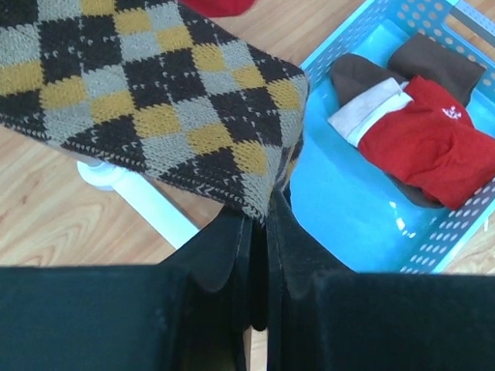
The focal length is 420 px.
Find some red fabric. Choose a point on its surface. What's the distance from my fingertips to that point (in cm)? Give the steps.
Where the fingertips would meet: at (257, 195), depth ~ 14.9 cm
Red fabric: at (427, 148), depth ~ 38.4 cm
Ahead = object depth - fingertip depth = 38.4 - 14.9 = 23.5 cm
Right of the fingertips ~ 15.6 cm
Down from the fingertips ~ -1.4 cm
Straight-line distance = sqrt(ahead**2 + right**2 + down**2) = sqrt(23.5**2 + 15.6**2 + (-1.4)**2) = 28.2 cm
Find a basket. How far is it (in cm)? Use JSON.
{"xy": [384, 235], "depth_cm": 43.0}
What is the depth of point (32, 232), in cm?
45.3
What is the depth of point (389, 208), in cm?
43.6
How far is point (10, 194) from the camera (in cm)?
46.3
